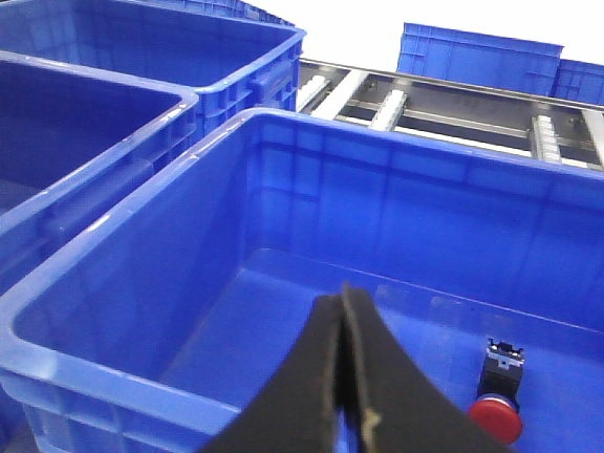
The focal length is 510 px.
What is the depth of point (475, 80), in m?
1.098
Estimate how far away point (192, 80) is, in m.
0.773
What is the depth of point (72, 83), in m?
0.501
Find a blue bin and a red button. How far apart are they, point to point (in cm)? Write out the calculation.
Blue bin: at (438, 54), depth ≈ 110.0 cm
Red button: at (490, 413), depth ≈ 35.8 cm
Difference across the image ≈ 45.9 cm
Depth difference = 110.0 - 35.8 = 74.2 cm
Total distance = sqrt(difference across the image^2 + depth difference^2) = sqrt(45.9^2 + 74.2^2) = 87.2 cm
